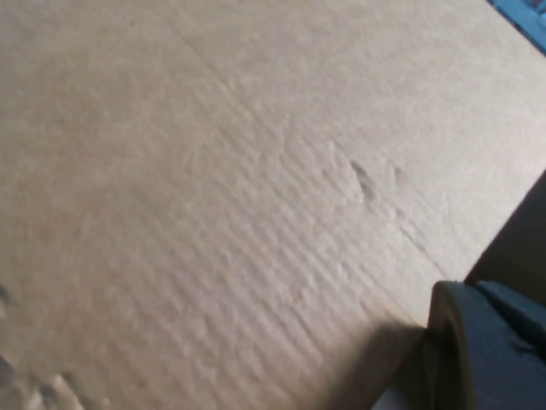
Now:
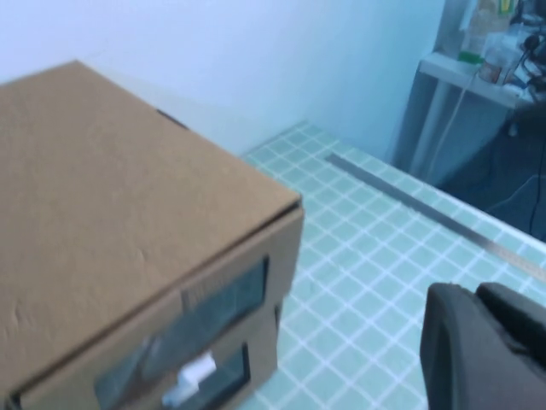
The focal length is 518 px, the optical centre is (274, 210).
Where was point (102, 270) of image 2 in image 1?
[239, 255]
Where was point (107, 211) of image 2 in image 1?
[213, 51]
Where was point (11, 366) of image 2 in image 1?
out of view
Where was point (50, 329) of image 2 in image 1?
out of view
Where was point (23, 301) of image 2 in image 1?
out of view
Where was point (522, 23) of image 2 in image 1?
out of view
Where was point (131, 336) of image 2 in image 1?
out of view
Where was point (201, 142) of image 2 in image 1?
out of view
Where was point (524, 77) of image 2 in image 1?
out of view
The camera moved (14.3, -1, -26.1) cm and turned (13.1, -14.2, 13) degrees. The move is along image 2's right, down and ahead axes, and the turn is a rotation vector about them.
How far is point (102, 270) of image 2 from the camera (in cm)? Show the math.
Match in image 1: (239, 255)
Lens distortion: small
With the camera's turn undone = (239, 255) rotated by (-13.1, 14.2, -13) degrees = (395, 373)
Parallax in x = 395 - 102 = 293 px
Pixels from centre = 395 - 274 = 121 px
Depth = (focal length * move right - pixels from centre * move ahead) / parallax = (518 * 14.3 - 121 * (-26.1)) / 293 = (7407.4 - (-3158.1)) / 293 = 10565.5 / 293 = 36.1 cm
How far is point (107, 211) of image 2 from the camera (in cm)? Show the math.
Match in image 1: (213, 51)
Lens distortion: small
With the camera's turn undone = (213, 51) rotated by (-13.1, 14.2, -13) degrees = (322, 177)
Parallax in x = 322 - 107 = 215 px
Pixels from centre = 322 - 274 = 48 px
Depth = (focal length * move right - pixels from centre * move ahead) / parallax = (518 * 14.3 - 48 * (-26.1)) / 215 = (7407.4 - (-1252.8)) / 215 = 8660.2 / 215 = 40.3 cm
